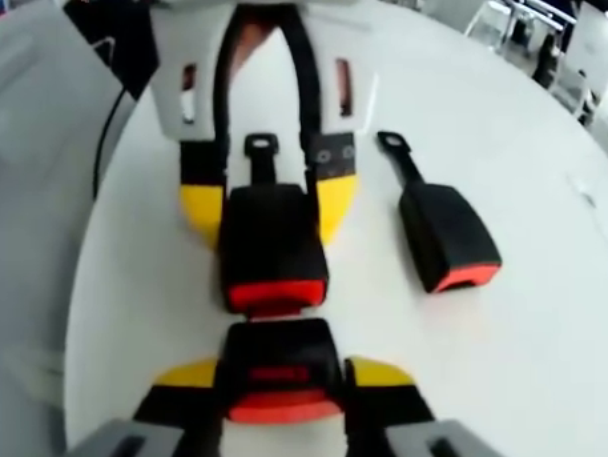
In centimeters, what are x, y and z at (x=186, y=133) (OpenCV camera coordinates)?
(-4.9, -4.1, 10.9)

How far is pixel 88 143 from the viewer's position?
19.5 cm

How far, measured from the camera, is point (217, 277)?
149 millimetres

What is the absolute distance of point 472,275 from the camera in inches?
5.53

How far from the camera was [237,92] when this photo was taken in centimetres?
28.0

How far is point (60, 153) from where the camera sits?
0.158 meters

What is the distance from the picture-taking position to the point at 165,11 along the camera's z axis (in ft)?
0.240

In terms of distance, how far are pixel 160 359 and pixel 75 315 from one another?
0.066 metres

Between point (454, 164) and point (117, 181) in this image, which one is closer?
point (117, 181)

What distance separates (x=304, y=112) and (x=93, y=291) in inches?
6.16

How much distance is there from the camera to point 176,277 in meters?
0.146

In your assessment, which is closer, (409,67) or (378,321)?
(378,321)

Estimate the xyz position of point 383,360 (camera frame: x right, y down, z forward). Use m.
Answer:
(0.043, 0.067, 0.131)

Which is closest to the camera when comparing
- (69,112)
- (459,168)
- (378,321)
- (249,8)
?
(249,8)

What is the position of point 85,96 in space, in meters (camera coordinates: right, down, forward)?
(-0.205, -0.134, 0.189)

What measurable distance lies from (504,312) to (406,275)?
0.274ft

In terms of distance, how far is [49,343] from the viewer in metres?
0.115

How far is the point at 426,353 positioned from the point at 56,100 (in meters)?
0.328

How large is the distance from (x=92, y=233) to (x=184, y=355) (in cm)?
11.3

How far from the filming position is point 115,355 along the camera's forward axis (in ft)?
0.371

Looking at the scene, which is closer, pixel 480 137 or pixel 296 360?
pixel 296 360

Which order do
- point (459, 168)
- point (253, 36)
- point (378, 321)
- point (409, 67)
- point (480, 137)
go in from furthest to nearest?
point (409, 67) → point (480, 137) → point (459, 168) → point (378, 321) → point (253, 36)

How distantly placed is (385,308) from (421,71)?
0.429m
